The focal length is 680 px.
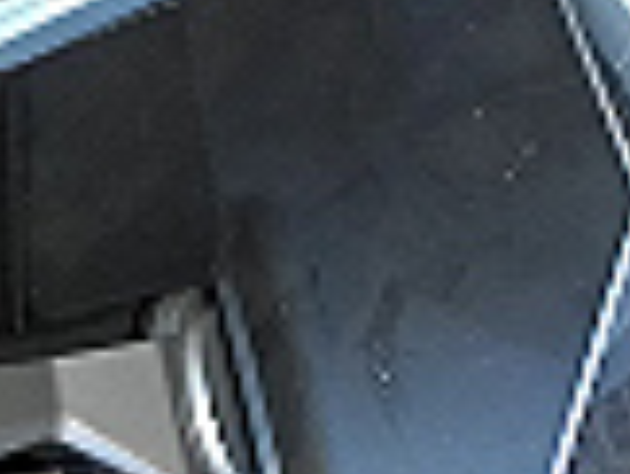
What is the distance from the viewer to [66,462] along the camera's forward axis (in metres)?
0.285

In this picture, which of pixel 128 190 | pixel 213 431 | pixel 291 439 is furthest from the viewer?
pixel 128 190

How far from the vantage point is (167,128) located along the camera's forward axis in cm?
50.8

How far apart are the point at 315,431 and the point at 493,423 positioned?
97 mm

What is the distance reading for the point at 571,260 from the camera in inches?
15.86

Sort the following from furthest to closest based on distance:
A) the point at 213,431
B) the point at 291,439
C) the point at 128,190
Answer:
the point at 128,190
the point at 291,439
the point at 213,431

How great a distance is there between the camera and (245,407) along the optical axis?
388mm

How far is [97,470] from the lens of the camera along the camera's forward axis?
0.285 m

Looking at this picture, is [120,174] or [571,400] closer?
[571,400]

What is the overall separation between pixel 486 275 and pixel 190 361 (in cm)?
17.5

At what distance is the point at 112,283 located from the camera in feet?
1.581

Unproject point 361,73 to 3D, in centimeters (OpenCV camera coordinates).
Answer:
(2.8, -10.5, 44.7)

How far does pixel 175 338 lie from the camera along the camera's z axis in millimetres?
350

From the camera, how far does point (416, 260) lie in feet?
1.370

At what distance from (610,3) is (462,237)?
253mm

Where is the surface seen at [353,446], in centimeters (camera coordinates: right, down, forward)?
(2.0, 12.0, 40.2)

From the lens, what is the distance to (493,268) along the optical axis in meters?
0.409

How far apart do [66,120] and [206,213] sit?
0.161m

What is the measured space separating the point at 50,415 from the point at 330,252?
21.6cm

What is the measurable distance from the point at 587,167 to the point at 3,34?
63.7cm

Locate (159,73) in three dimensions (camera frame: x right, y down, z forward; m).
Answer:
(-0.123, -0.130, 0.525)

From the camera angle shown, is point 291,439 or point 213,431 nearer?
point 213,431

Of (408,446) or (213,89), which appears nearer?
(408,446)
